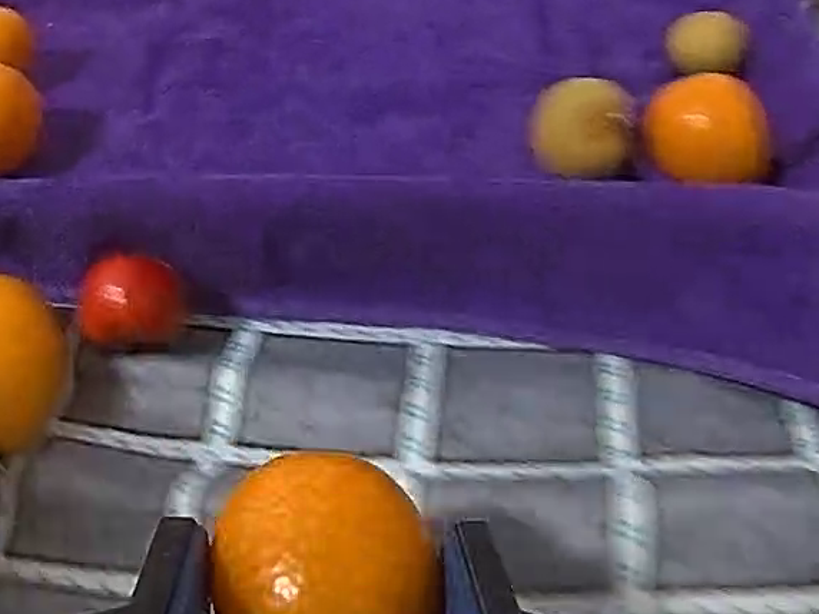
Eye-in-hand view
the small red fruit how wide

Roughly 24 millimetres.

Say the depth of the purple towel.

Roughly 297 millimetres.

Let me know the depth of the small orange.

Roughly 204 millimetres.

